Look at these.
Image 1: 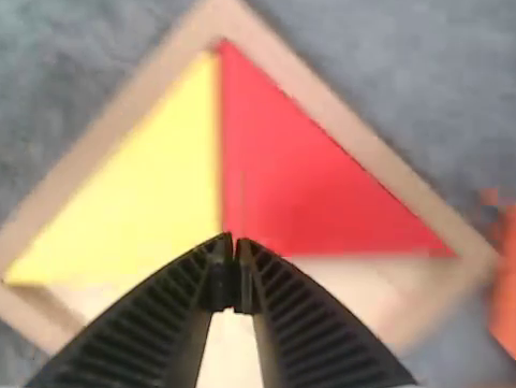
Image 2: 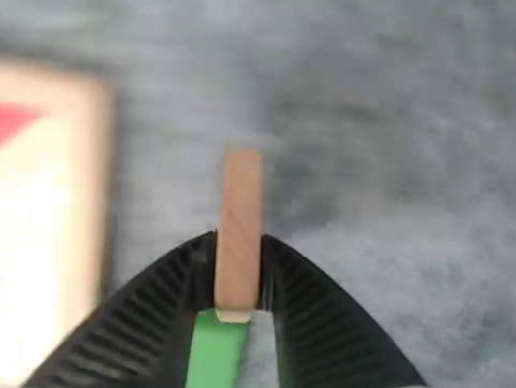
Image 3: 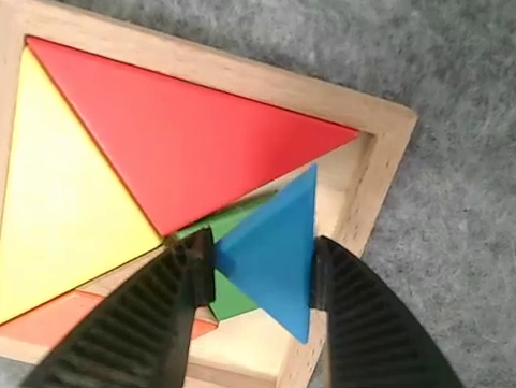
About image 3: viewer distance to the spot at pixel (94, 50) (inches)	5.4
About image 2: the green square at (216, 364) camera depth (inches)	6.0
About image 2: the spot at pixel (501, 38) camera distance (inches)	4.4
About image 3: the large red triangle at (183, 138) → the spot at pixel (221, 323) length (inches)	2.9
